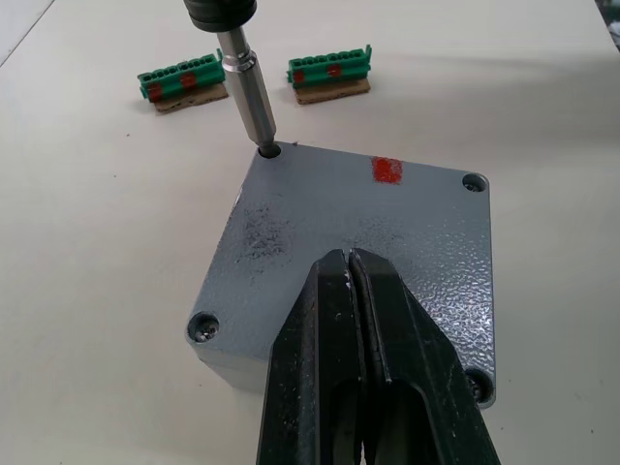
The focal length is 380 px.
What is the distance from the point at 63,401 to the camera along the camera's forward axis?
0.128 m

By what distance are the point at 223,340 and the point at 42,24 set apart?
27.0 centimetres

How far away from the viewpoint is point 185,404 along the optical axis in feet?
0.418

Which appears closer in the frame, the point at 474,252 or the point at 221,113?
the point at 474,252

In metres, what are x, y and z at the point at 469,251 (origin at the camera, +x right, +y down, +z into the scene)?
(0.044, 0.005, 0.104)

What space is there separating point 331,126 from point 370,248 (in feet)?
0.374

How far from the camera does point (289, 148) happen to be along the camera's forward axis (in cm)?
12.1

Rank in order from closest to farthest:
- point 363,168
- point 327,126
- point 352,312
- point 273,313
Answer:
point 352,312 → point 273,313 → point 363,168 → point 327,126

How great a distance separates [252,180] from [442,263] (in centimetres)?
5.9

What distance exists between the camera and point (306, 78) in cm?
20.3

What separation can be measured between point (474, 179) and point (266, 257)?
69mm

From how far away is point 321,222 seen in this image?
10.7 centimetres

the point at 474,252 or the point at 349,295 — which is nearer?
the point at 349,295

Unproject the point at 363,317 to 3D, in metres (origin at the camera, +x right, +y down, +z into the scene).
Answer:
(0.010, 0.017, 0.075)

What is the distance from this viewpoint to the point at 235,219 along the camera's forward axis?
10.8 centimetres

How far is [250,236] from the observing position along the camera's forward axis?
105 millimetres

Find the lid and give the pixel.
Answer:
(387, 252)

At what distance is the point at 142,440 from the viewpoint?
12.2cm
